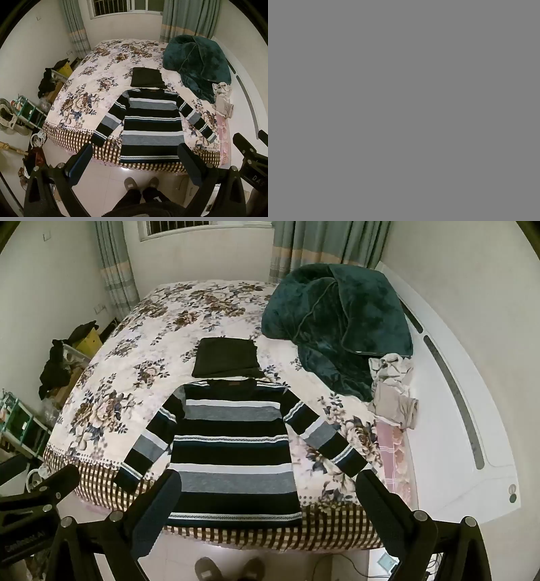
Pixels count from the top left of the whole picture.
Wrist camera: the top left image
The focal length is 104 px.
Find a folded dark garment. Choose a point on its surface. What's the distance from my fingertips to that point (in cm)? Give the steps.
Where the fingertips would meet: at (134, 140), depth ≈ 13.1 cm
Folded dark garment: at (147, 78), depth ≈ 90.4 cm
Ahead = object depth - fingertip depth = 90.4 - 13.1 = 77.3 cm
Right of the fingertips ≈ 12.3 cm
Down from the fingertips ≈ -36.4 cm
Distance = √(ahead² + right² + down²) = √(77.3² + 12.3² + (-36.4)²) = 86.3 cm
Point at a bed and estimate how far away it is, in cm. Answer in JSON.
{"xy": [117, 55], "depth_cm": 112.5}
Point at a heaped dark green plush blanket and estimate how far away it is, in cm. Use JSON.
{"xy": [197, 65], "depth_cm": 82.5}
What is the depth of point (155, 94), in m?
0.834
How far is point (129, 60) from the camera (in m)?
1.062
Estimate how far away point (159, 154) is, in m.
0.621
